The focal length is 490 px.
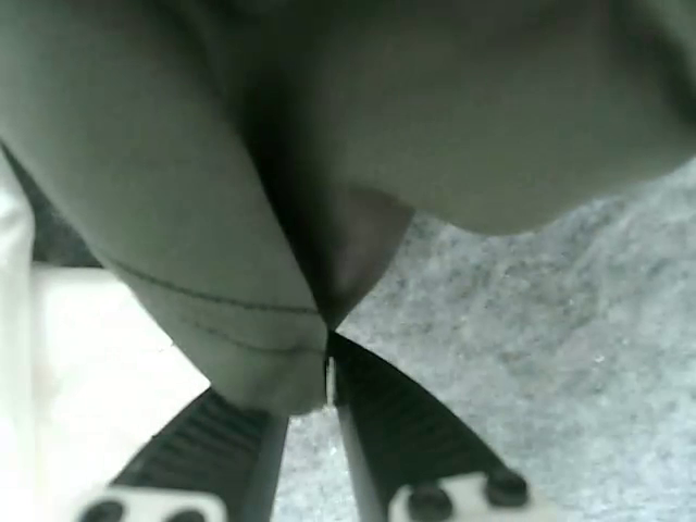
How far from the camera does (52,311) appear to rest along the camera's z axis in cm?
12.1

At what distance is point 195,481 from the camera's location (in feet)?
0.265

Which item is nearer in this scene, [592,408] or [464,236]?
[464,236]

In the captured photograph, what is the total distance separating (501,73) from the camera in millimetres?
95

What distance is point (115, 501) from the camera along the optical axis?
72 mm

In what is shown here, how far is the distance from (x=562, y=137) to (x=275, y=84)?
5.8 cm

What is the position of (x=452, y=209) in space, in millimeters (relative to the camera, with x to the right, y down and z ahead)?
(25, -10, 108)

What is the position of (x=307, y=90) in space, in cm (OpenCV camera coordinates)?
(-0.6, -3.3, 9.9)

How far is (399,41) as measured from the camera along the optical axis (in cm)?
9.5

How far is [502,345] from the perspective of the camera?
140 millimetres

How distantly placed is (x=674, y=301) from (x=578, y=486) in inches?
4.57

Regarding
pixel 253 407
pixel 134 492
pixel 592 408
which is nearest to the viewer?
pixel 134 492

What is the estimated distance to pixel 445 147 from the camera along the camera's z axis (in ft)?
0.335

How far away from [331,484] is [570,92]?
0.162 meters

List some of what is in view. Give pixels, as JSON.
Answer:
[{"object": "olive shirt", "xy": [218, 216]}]

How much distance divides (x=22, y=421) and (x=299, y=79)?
0.121m

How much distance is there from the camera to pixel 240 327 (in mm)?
107

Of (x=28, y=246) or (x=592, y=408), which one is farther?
(x=592, y=408)
